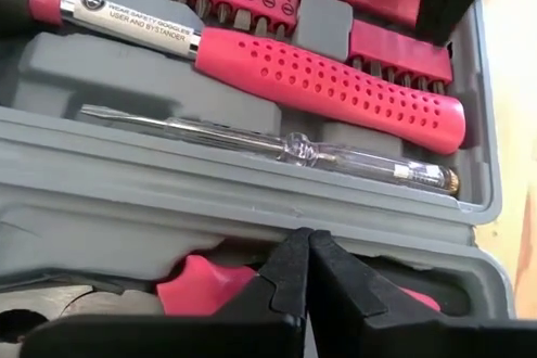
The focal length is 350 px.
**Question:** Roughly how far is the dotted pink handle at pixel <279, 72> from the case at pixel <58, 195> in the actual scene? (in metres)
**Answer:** 0.076 metres or so.

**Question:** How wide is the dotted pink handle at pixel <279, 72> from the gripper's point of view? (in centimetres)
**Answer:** About 1.9 centimetres.

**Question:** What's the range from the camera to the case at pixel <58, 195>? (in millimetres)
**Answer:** 92 millimetres or so.

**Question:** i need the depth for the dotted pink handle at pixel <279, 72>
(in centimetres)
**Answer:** Looks like 11.6 centimetres.

